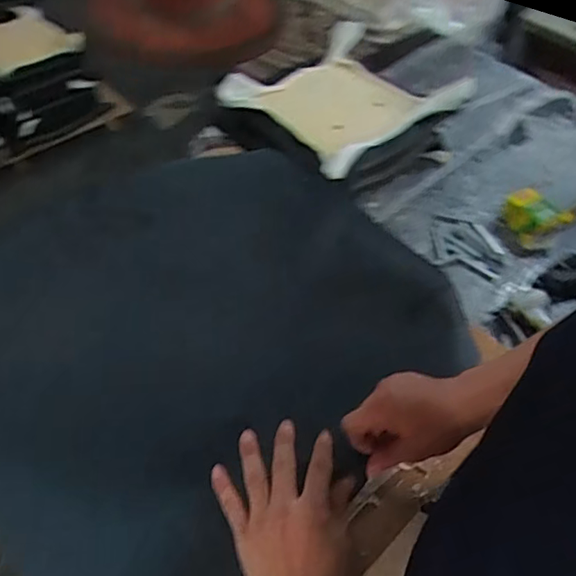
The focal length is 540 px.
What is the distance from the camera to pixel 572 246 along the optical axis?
50.92 inches

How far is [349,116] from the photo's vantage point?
1268 millimetres

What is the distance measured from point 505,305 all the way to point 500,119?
0.640m

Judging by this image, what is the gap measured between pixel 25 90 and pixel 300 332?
2084mm

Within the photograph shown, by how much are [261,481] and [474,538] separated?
0.644 ft

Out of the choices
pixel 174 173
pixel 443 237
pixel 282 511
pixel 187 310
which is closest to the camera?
pixel 282 511

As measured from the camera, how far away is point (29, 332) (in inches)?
25.57

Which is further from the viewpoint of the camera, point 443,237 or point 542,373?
point 443,237

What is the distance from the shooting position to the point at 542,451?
19.41 inches

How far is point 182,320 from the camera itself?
2.300 feet

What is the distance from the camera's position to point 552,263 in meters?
1.253

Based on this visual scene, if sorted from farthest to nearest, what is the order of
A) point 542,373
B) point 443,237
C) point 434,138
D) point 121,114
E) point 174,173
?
point 121,114 → point 434,138 → point 443,237 → point 174,173 → point 542,373

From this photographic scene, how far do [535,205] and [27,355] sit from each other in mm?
1185

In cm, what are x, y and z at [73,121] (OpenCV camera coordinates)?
(-94.6, -73.5, 238.6)

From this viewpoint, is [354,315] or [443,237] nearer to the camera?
[354,315]

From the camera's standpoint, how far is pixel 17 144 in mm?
2241

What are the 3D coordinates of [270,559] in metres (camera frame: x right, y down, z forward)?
(-0.015, 0.230, 0.458)

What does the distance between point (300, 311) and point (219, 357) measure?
130mm

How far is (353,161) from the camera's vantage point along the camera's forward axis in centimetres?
122.9

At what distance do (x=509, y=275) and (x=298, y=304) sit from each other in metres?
0.715

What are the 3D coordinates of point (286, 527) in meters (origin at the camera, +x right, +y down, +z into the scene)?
(-0.001, 0.207, 0.468)

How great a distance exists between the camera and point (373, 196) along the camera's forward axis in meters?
1.313

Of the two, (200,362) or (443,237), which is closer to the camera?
(200,362)
